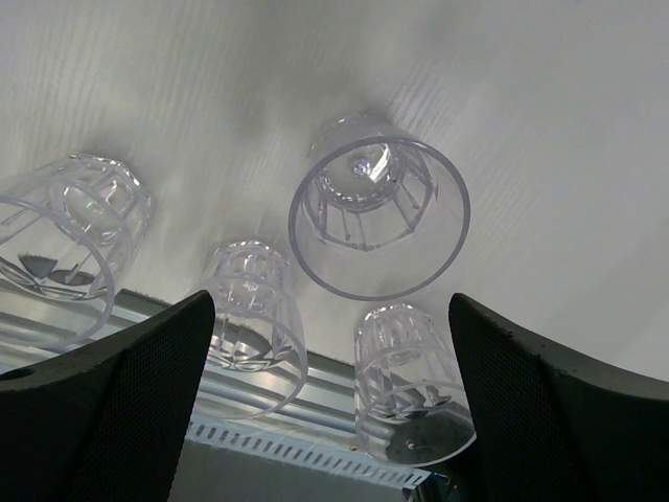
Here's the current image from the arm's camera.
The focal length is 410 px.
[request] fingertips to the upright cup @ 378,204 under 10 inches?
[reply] Yes.
